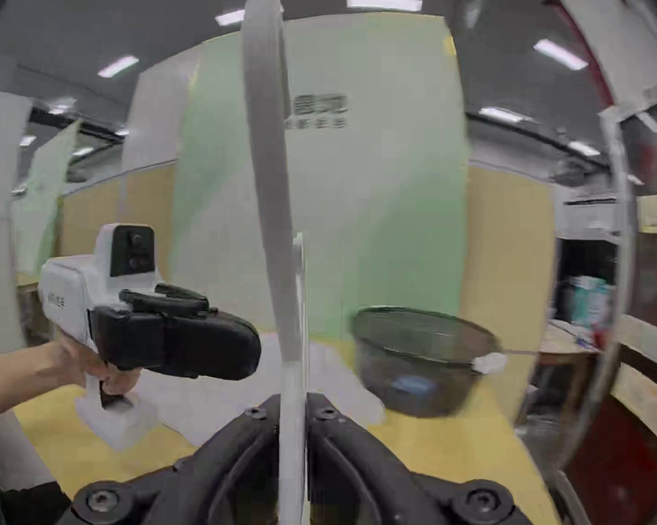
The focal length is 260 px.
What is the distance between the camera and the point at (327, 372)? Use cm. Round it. 60 centimetres
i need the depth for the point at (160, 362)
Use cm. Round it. 12 centimetres
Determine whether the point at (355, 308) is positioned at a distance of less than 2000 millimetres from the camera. yes
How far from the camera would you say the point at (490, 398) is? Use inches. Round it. 19 inches
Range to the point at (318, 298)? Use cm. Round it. 84 centimetres
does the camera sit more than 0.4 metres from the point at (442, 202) yes
